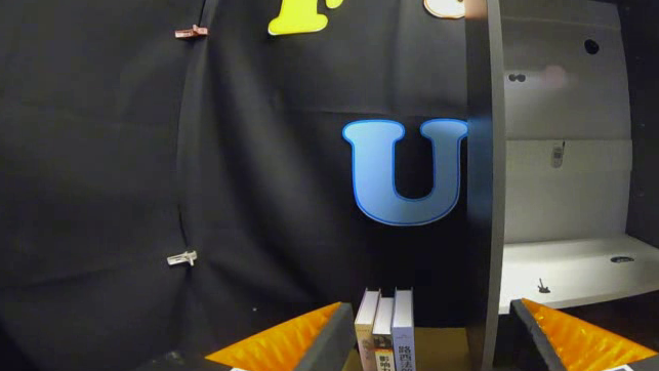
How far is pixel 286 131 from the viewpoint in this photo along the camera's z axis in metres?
0.860

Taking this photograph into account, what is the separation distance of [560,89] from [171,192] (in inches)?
40.19

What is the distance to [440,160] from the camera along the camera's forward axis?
2.519 feet

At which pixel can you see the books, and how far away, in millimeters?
(388, 345), 473 millimeters

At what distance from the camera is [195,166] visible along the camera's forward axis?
0.922m

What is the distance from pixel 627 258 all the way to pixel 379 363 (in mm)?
484

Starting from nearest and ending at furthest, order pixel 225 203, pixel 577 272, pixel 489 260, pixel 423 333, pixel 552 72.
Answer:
pixel 489 260
pixel 577 272
pixel 552 72
pixel 423 333
pixel 225 203

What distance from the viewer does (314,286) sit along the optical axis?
910 mm

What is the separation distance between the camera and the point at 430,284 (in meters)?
0.825

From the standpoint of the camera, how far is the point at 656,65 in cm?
33.5

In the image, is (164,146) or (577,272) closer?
(577,272)

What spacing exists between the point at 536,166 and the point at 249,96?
2.464 ft

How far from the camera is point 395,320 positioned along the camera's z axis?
1.630 ft

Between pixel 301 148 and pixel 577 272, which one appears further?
pixel 301 148

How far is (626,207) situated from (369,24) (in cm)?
83.6

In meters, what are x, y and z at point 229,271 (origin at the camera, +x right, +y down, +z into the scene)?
(-0.325, 0.298, 0.960)

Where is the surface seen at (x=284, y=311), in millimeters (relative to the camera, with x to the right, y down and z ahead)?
(-164, 437, 953)

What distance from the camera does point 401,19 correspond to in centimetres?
75.5
